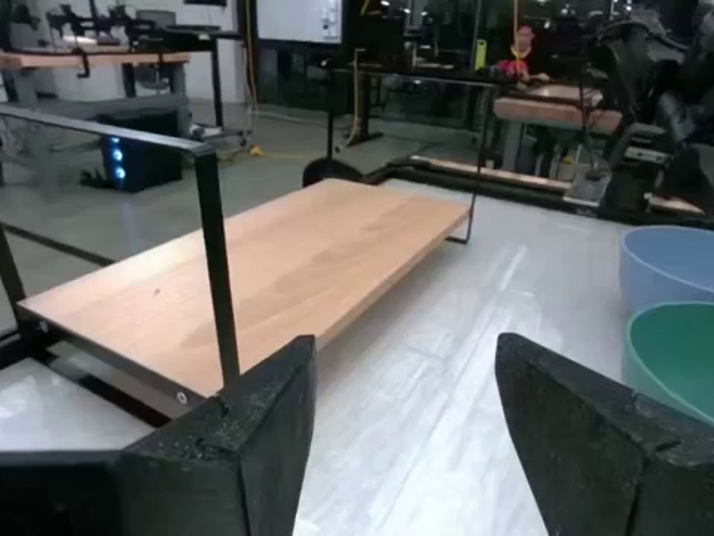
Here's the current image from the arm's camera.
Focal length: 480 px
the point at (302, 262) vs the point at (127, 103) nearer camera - The point at (302, 262).
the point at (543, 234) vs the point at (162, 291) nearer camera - The point at (162, 291).
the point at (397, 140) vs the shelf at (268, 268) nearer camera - The shelf at (268, 268).
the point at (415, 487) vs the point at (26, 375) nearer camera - The point at (415, 487).
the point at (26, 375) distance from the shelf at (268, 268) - 19cm.
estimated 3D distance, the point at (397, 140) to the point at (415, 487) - 476cm.
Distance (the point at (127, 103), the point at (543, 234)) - 320cm.
